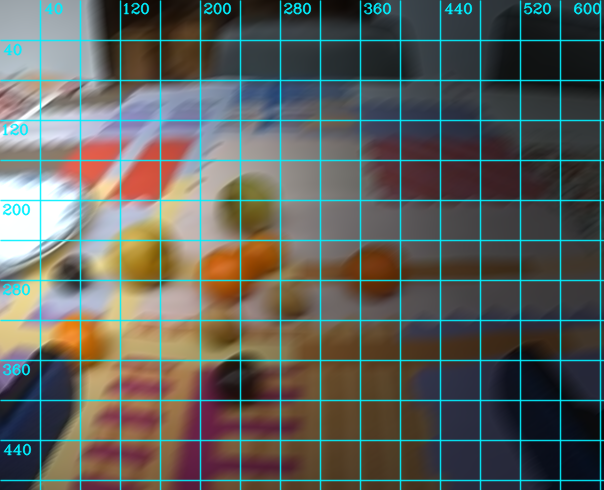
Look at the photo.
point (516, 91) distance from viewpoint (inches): 33.2
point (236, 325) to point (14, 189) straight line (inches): 13.7
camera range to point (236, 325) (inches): 12.9
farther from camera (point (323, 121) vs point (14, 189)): point (323, 121)
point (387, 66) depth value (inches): 35.4
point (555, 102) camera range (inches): 31.7
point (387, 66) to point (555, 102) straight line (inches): 12.7
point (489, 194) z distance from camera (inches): 20.1
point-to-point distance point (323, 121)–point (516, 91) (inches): 16.1
